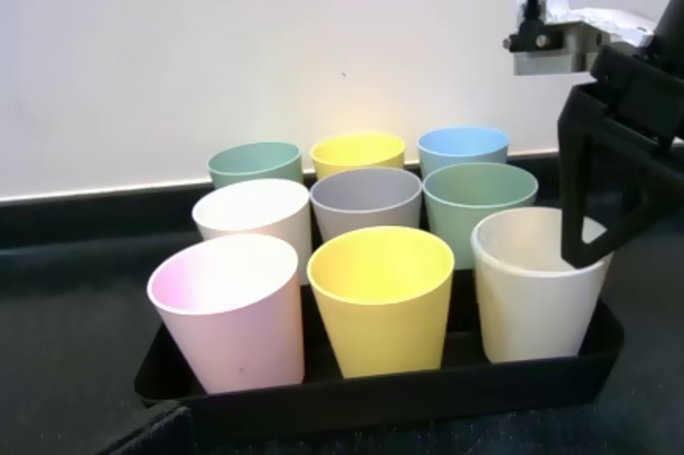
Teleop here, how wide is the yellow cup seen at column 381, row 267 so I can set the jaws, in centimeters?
6.3 cm

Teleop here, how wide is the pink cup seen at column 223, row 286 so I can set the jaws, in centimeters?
6.4 cm

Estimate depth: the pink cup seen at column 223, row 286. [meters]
0.289 m

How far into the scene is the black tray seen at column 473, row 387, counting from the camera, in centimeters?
27.1 cm

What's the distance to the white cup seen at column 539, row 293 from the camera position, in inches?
9.9 in

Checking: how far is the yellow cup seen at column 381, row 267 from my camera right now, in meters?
0.295 m

